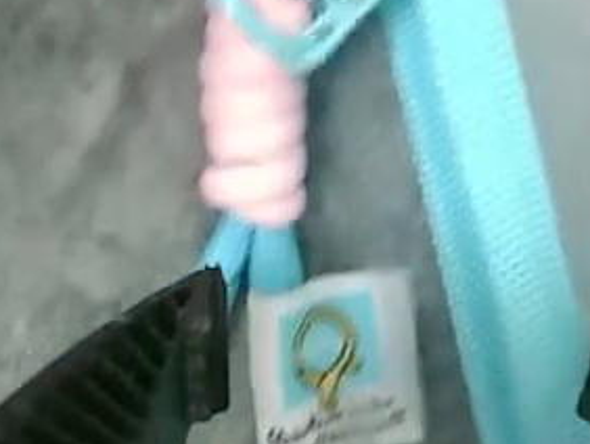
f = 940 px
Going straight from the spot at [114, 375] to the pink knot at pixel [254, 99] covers 4.4 centimeters.
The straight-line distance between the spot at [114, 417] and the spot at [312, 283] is 5.2 centimeters.
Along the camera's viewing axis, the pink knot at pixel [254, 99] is 13.1 centimeters out.
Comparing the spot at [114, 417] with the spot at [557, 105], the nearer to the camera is the spot at [114, 417].
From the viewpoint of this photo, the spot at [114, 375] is 10.8 centimeters away.
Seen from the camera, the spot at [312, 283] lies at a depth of 14.9 centimeters.
